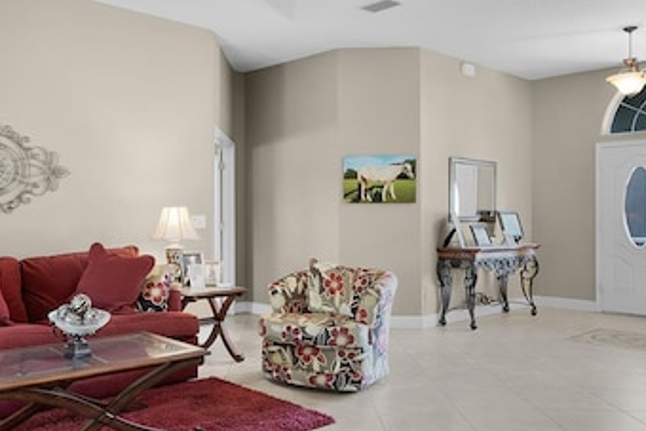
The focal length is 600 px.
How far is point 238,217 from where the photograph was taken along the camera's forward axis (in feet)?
25.0

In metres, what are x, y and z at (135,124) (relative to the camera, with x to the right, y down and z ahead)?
(-1.72, -0.83, 5.35)

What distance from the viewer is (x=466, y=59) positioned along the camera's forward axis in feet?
24.9

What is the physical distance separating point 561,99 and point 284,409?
655cm

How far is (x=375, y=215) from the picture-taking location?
6.94 metres

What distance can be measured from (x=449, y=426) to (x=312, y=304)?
56.2 inches

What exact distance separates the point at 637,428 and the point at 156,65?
4619 millimetres

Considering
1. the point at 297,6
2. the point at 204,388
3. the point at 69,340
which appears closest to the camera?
the point at 69,340

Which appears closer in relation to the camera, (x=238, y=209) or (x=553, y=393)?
(x=553, y=393)

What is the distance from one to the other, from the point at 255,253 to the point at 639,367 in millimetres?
4146

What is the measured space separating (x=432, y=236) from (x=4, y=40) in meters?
4.83

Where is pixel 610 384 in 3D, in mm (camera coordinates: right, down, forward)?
(2043, 1227, 4682)

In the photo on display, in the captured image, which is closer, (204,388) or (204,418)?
(204,418)

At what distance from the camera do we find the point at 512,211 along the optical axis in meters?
8.40

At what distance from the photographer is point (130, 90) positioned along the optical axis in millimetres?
5315

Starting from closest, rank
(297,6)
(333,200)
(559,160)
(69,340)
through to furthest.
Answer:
(69,340), (297,6), (333,200), (559,160)

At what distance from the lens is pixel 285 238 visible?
287 inches

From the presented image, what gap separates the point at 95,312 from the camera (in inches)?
120

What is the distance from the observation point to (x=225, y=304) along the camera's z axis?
5.06 m

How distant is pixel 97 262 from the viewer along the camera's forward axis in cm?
427

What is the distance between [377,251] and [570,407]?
122 inches

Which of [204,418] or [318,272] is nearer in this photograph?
[204,418]

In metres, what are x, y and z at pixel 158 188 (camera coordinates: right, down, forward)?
(-1.56, -0.25, 5.54)
